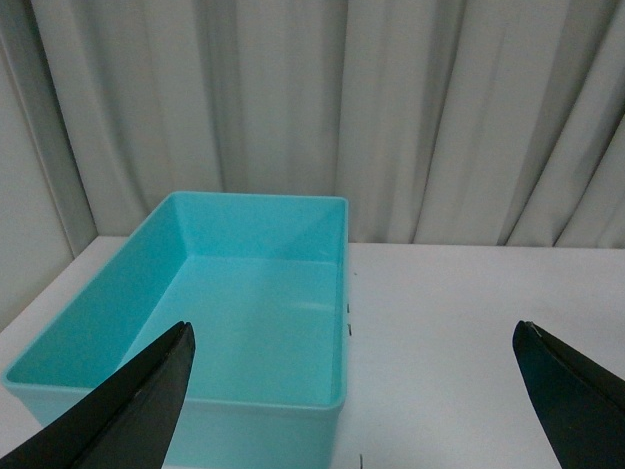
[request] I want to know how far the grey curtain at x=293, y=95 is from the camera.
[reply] approx. 50.1 cm
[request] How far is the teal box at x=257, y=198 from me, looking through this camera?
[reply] approx. 52.4 cm
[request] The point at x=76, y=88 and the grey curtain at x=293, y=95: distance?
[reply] approx. 27.3 cm
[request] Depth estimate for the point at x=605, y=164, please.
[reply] approx. 53.2 cm
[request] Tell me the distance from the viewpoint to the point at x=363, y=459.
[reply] approx. 32.6 cm
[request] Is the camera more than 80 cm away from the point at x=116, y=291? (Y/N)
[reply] N
